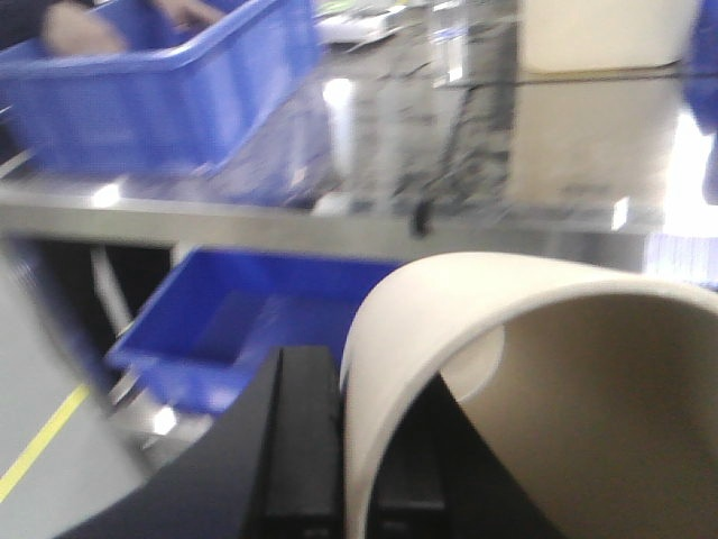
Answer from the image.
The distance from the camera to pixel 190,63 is 68.6 cm.
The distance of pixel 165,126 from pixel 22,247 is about 32.9 cm.
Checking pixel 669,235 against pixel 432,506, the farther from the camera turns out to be pixel 669,235.
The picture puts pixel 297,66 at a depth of 97.3 cm.
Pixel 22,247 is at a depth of 85.8 cm.
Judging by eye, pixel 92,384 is 102.1 cm from the camera.
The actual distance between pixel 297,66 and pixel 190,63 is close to 31.9 cm.
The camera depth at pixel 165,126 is 73.4 cm.
